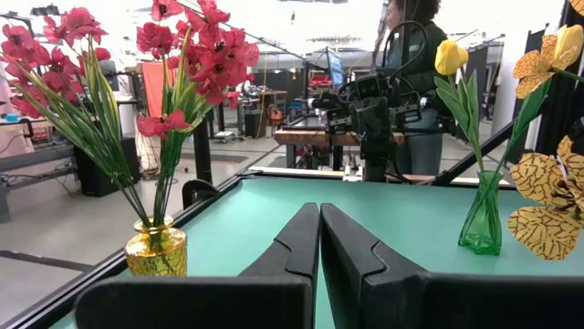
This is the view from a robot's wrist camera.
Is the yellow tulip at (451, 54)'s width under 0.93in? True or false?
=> false
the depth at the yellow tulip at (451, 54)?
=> 17in
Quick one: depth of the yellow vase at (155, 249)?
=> 14in
